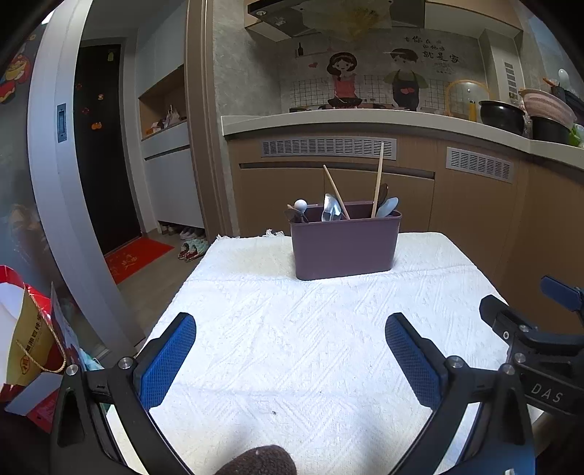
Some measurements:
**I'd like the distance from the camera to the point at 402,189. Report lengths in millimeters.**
753

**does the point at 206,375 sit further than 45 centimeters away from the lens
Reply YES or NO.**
NO

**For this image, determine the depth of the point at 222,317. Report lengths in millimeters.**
313

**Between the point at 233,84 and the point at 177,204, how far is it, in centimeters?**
115.8

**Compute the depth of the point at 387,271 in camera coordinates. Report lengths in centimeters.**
38.4

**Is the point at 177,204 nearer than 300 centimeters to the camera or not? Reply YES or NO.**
YES

